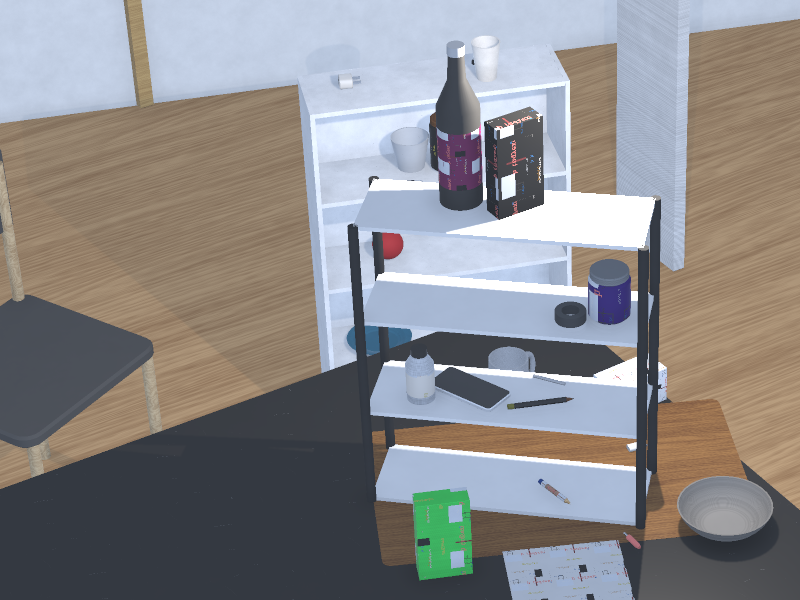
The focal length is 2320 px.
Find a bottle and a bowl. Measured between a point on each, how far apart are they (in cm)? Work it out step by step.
Bottle: at (459, 137), depth ~ 392.4 cm
Bowl: at (725, 507), depth ~ 422.8 cm
Offset across the image ~ 81.8 cm
Depth offset = 422.8 - 392.4 = 30.4 cm
Distance = sqrt(offset across the image**2 + depth offset**2) = sqrt(81.8**2 + 30.4**2) = 87.3 cm
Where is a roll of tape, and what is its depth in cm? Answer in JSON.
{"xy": [570, 319], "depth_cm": 402.6}
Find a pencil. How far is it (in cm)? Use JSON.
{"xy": [538, 403], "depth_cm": 417.5}
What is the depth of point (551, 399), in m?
4.179
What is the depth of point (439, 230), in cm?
395.3
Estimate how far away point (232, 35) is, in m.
7.030
